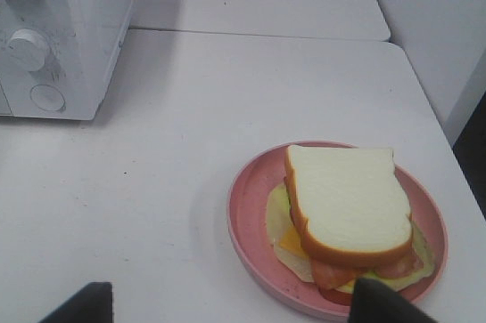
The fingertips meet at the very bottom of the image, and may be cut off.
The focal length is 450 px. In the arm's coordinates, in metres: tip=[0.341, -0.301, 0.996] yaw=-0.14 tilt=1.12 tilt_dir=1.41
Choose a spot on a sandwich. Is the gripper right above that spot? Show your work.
Sandwich: at (347, 209)
Going straight down, the gripper lands: below the picture
Gap right in the picture ≈ 0.119 m
Gap up in the picture ≈ 0.204 m
Picture right, in the arm's axes = (cos(yaw), sin(yaw)) = (cos(-0.14), sin(-0.14)) = (0.990, -0.140)
Picture up, in the arm's axes = (-sin(yaw), cos(yaw)) = (0.140, 0.990)
Move = gap right * picture right + gap up * picture up = 0.119 * (0.990, -0.140) + 0.204 * (0.140, 0.990) = (0.146, 0.185) m
New position = tip + move = (0.341, -0.301) + (0.146, 0.185) = (0.487, -0.116) m
Length of the move = sqrt(0.146^2 + 0.185^2) = 0.236 m
Lined up (within 0.02 m)? 0.236 >= 0.02, so no
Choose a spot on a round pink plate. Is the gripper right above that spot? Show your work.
Round pink plate: at (249, 223)
Going straight down, the gripper lands: below the picture
Gap right in the picture ≈ 0.036 m
Gap up in the picture ≈ 0.220 m
Picture right, in the arm's axes = (cos(yaw), sin(yaw)) = (cos(-0.14), sin(-0.14)) = (0.990, -0.140)
Picture up, in the arm's axes = (-sin(yaw), cos(yaw)) = (0.140, 0.990)
Move = gap right * picture right + gap up * picture up = 0.036 * (0.990, -0.140) + 0.220 * (0.140, 0.990) = (0.066, 0.213) m
New position = tip + move = (0.341, -0.301) + (0.066, 0.213) = (0.407, -0.088) m
Length of the move = sqrt(0.066^2 + 0.213^2) = 0.223 m
Lined up (within 0.02 m)? 0.223 >= 0.02, so no
